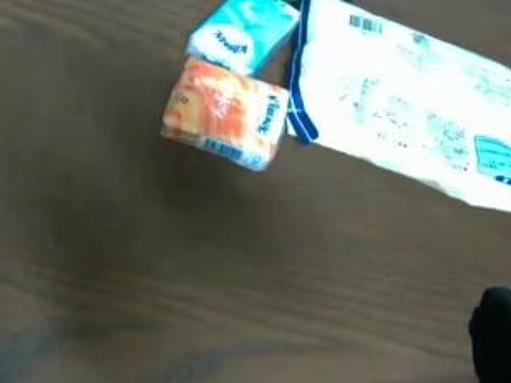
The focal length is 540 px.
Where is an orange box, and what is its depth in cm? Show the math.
Location: (224, 113)
Edges: (173, 93), (280, 133)
Size in pixels = √((280 − 173)² + (133 − 93)²) = 114 px
Actual size ≈ 7.3 cm
Distance from the camera = focal length × actual size ÷ size in pixels = 540 × 7.3 ÷ 114 = 34.6 cm
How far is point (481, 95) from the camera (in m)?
0.38
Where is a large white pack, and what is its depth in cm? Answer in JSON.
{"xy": [408, 103], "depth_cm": 36.1}
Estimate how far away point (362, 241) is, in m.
0.35
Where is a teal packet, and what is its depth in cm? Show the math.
Location: (239, 37)
Edges: (217, 10), (270, 56)
Size in pixels = √((270 − 217)² + (56 − 10)²) = 70 px
Actual size ≈ 4.9 cm
Distance from the camera = focal length × actual size ÷ size in pixels = 540 × 4.9 ÷ 70 = 37.8 cm
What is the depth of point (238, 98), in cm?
35.0
